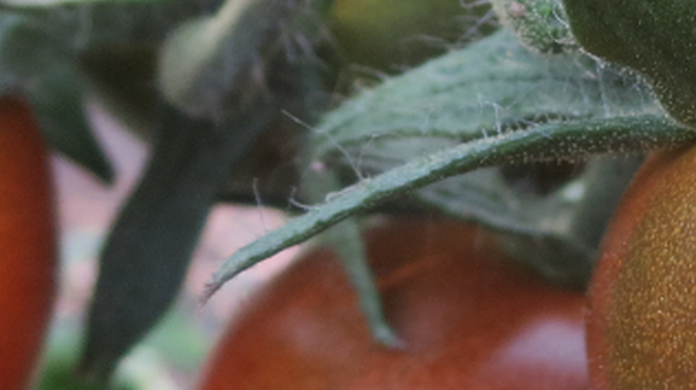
Input: Find the distance between the green sepal at column 472, row 135 and the camera. I need it in cm. Tell me briefly.
Output: Approximately 16.8 centimeters.
